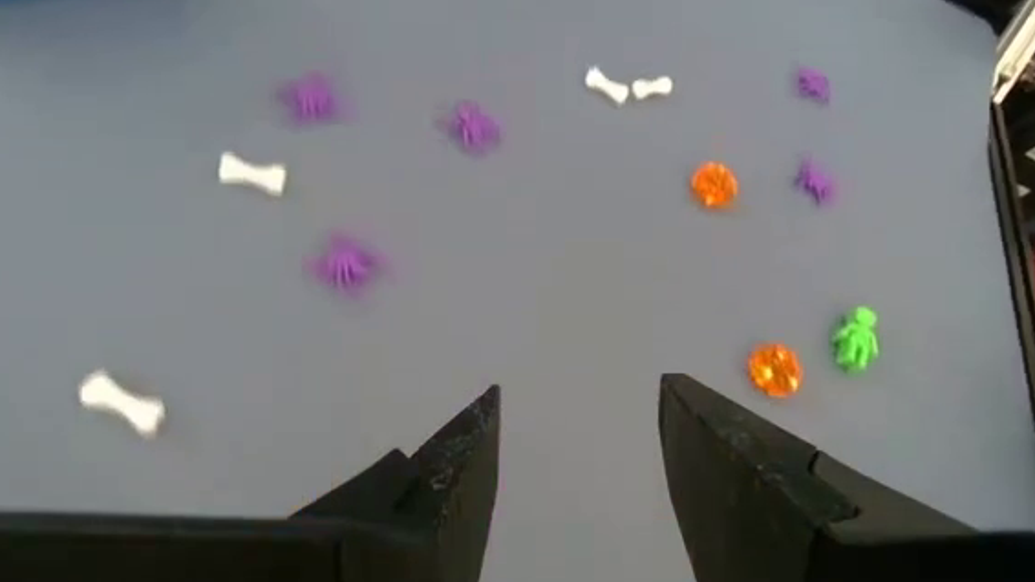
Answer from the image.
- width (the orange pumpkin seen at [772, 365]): 0.025 meters
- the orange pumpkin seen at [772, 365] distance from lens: 0.269 meters
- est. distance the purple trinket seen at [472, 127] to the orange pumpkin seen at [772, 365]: 0.179 meters
